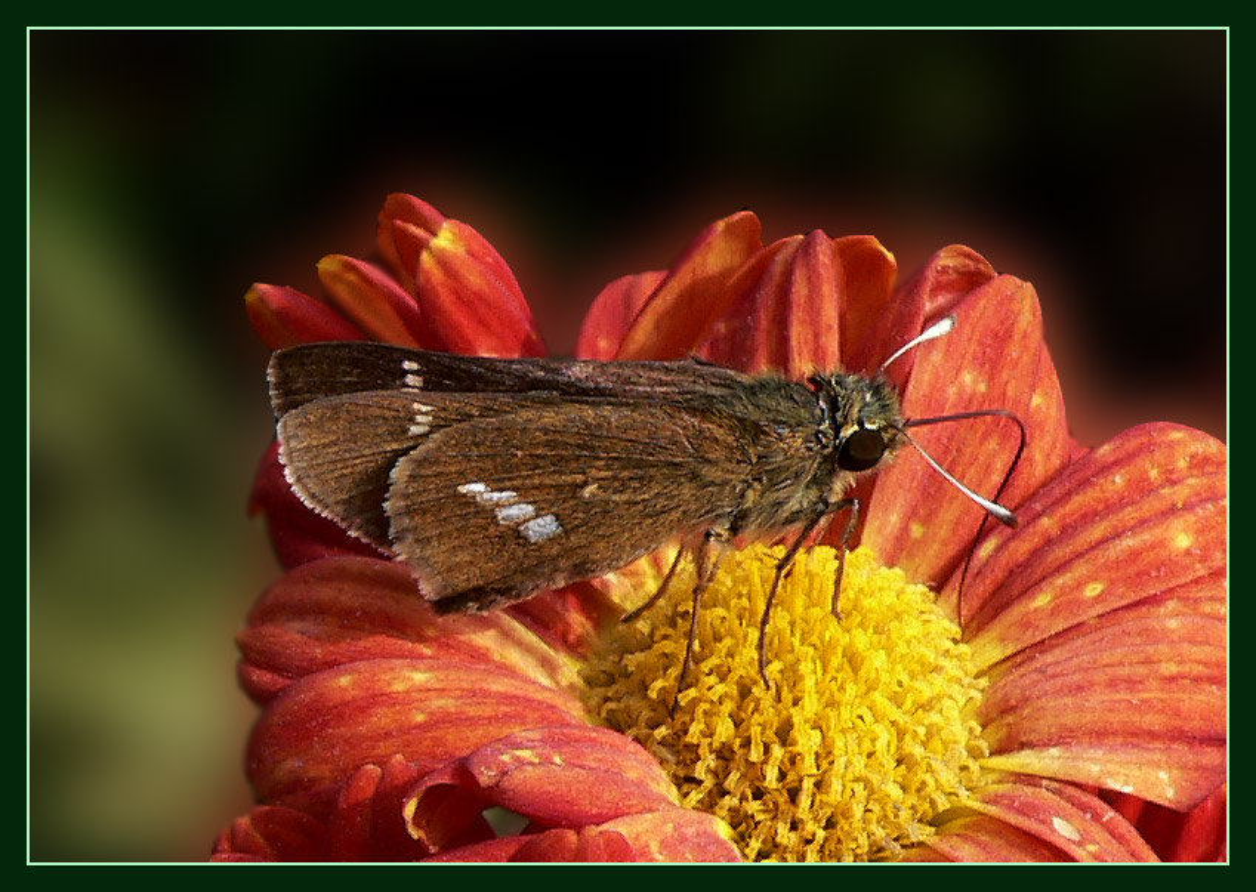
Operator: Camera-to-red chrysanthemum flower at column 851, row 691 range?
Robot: 3.0 in.
